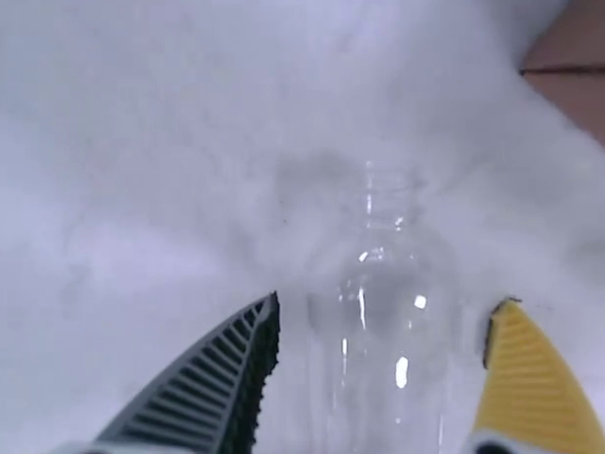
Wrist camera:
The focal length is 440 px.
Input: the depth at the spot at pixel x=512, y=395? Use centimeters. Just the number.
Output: 8.9
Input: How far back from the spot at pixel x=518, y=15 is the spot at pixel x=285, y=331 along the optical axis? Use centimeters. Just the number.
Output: 2.4
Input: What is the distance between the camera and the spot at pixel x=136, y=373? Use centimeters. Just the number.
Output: 14.8
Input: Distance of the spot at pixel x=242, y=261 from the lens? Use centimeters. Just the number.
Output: 14.0
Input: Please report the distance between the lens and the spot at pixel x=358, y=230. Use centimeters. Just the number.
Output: 14.0
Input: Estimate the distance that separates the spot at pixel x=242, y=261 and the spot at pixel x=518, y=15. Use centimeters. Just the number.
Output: 10.7
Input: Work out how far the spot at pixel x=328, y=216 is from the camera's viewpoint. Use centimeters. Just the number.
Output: 13.8
